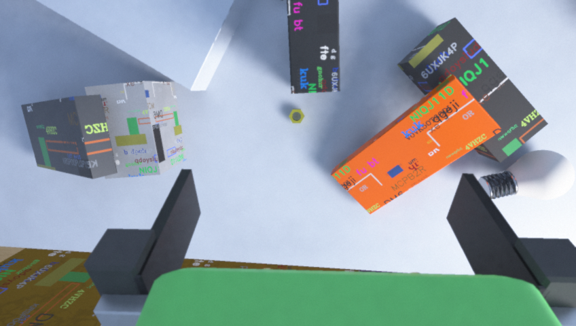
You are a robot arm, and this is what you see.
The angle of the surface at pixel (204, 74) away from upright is 0°.
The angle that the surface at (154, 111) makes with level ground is 90°.
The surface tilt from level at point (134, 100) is 0°.
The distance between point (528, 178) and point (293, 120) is 15 centimeters.
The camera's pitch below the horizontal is 76°.
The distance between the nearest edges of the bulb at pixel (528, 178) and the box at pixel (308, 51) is 12 centimeters.
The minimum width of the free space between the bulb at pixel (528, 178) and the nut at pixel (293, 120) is 13 centimeters.
